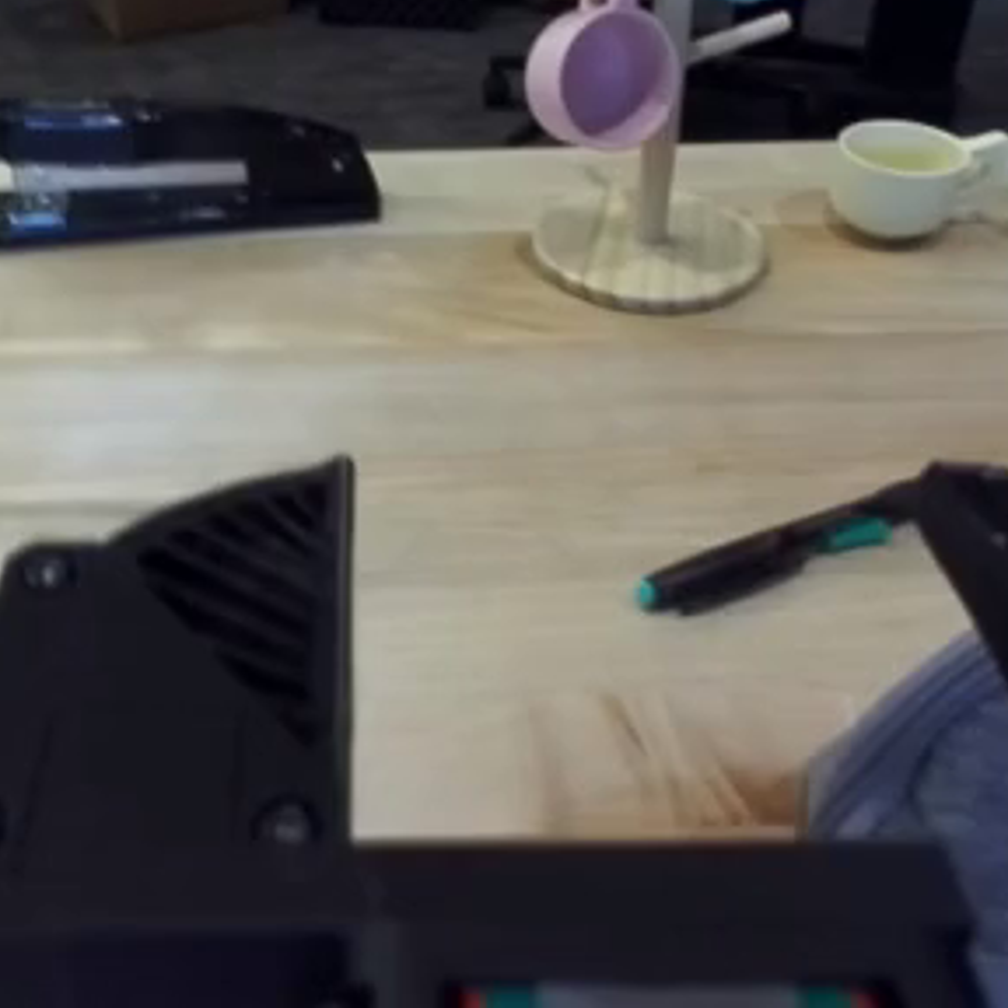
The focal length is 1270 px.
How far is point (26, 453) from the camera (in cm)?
46.7
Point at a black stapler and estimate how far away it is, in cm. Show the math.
Position in the image: (131, 169)
Edges: (17, 176), (370, 165)
Size in pixels = √((370 - 17)² + (176 - 165)²) = 353 px
Actual size ≈ 16.3 cm
Depth = focal length · actual size / size in pixels = 1270 · 16.3 / 353 = 58.6 cm
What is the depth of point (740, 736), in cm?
36.0
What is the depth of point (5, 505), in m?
0.444
